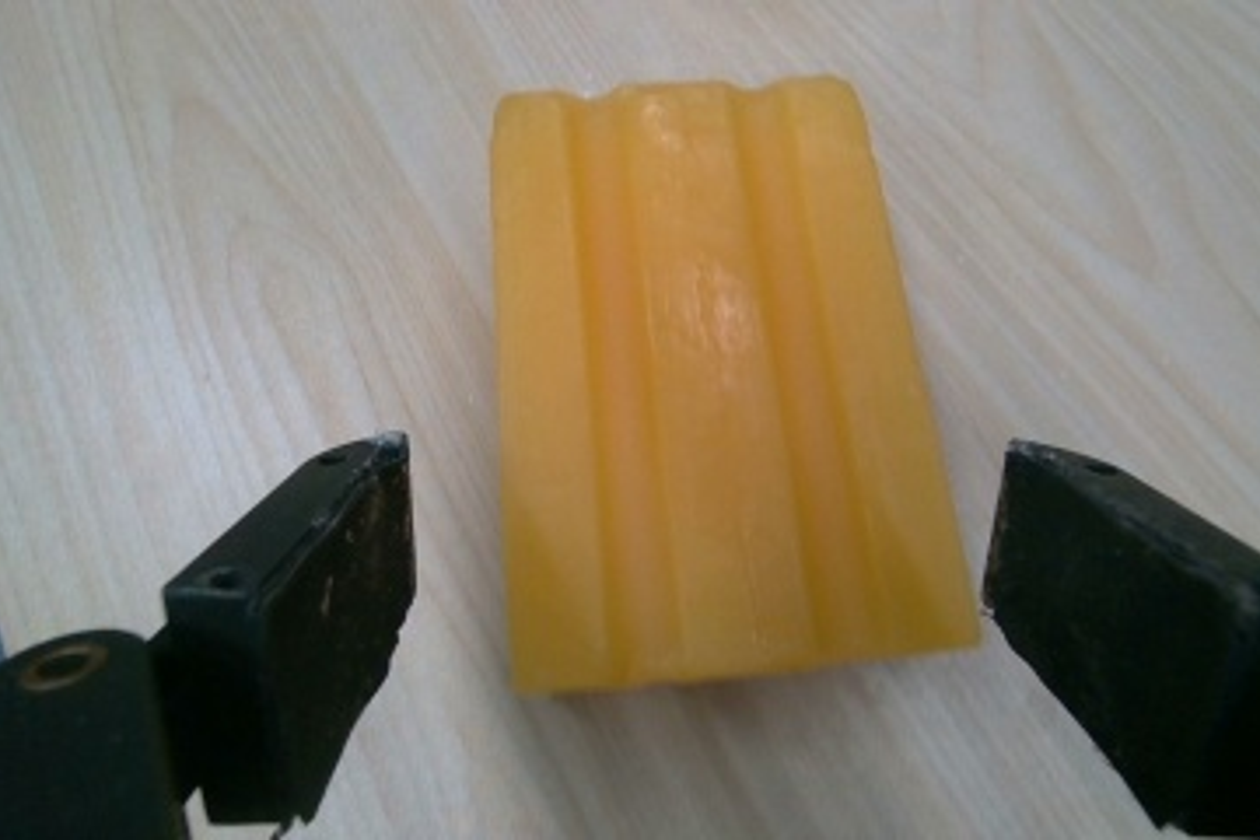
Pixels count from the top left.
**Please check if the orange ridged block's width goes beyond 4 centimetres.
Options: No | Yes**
Yes

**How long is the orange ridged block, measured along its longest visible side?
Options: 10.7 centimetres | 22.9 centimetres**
10.7 centimetres

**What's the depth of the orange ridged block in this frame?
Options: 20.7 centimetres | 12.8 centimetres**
12.8 centimetres

